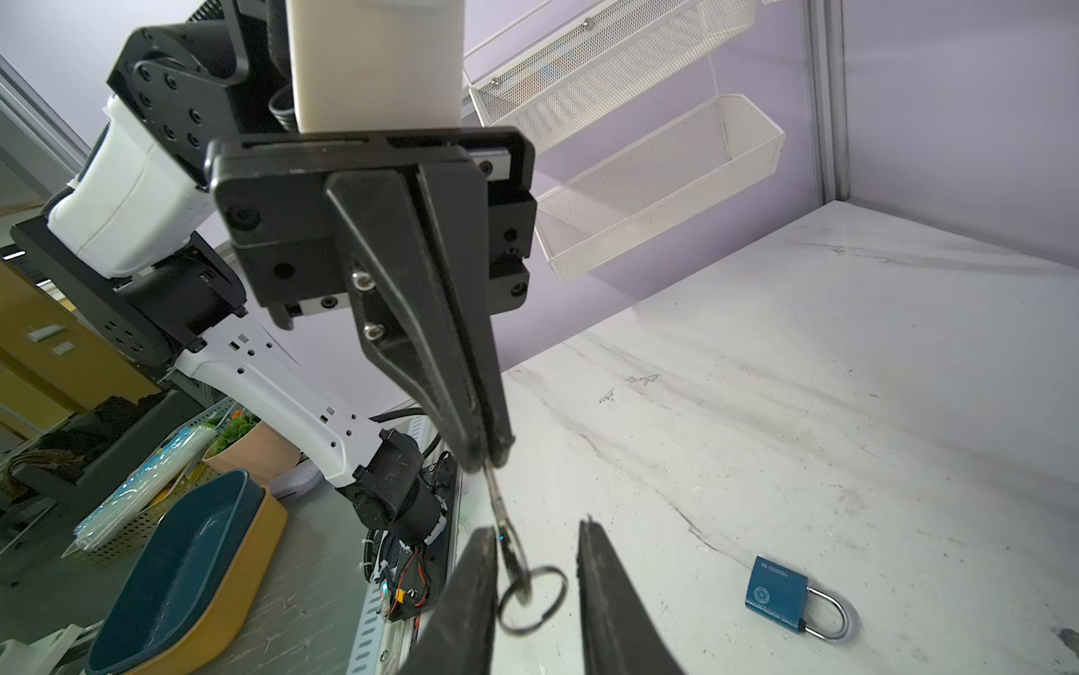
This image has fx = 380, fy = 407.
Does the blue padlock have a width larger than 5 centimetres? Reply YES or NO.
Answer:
NO
